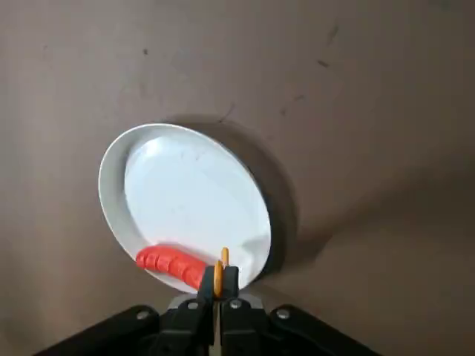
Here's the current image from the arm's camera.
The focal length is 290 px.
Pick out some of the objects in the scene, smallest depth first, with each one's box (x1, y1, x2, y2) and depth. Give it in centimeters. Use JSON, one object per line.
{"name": "white plate", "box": [99, 123, 271, 289], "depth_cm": 27.9}
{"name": "red sausage", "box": [136, 245, 207, 290], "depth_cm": 28.1}

